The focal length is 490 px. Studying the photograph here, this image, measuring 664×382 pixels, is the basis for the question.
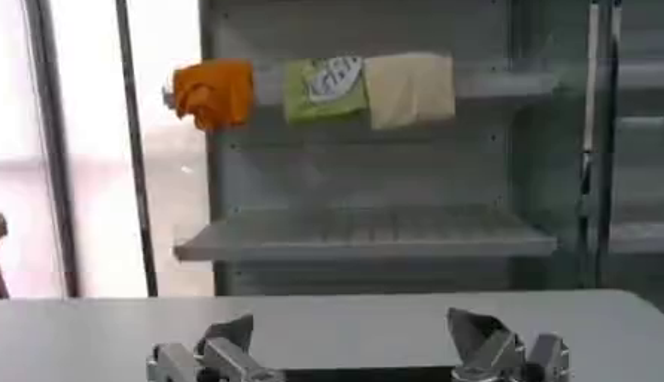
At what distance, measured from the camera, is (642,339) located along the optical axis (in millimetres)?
458

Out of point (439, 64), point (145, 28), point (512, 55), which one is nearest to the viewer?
point (439, 64)

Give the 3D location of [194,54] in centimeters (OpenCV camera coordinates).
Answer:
(-46.3, -45.8, 169.9)

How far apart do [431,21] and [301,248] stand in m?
0.783

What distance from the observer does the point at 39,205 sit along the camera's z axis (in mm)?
1902

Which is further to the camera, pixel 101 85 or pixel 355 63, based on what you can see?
pixel 101 85

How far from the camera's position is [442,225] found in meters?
1.262

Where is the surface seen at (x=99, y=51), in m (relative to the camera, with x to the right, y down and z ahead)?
(-0.823, -0.491, 1.783)

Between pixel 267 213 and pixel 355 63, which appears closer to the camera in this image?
pixel 355 63

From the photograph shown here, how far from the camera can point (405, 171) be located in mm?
1484

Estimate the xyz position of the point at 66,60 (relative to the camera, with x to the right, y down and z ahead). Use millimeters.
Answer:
(-951, -466, 1805)

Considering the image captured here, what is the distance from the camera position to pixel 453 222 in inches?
50.91

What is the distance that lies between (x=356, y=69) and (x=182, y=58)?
851 mm

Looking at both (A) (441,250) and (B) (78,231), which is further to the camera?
(B) (78,231)

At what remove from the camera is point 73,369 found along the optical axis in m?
0.452

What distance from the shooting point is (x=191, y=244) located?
1.208m

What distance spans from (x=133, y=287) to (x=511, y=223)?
139.7 cm

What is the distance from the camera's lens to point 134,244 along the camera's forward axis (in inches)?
72.94

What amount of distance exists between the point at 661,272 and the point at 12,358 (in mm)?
1553

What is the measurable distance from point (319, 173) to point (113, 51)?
88.8 cm

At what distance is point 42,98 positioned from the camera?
181.9 cm

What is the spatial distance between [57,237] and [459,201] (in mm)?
1490

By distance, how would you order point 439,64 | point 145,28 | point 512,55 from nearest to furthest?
point 439,64 → point 512,55 → point 145,28
